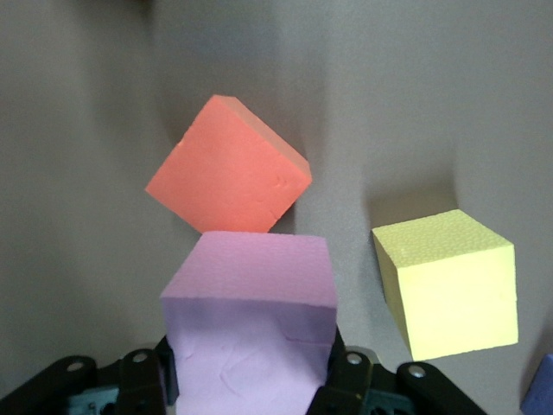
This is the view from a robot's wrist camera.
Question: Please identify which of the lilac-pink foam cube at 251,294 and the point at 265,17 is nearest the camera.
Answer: The lilac-pink foam cube at 251,294.

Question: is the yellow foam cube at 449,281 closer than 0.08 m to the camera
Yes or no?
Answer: no

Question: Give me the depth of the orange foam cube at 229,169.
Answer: Roughly 0.16 m.

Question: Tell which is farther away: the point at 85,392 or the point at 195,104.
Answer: The more distant is the point at 195,104.

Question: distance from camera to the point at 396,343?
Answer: About 0.26 m from the camera.

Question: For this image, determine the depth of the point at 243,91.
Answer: The camera is 0.21 m from the point at 243,91.

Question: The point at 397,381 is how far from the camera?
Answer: Its depth is about 0.11 m.

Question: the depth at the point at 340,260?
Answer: Around 0.24 m.

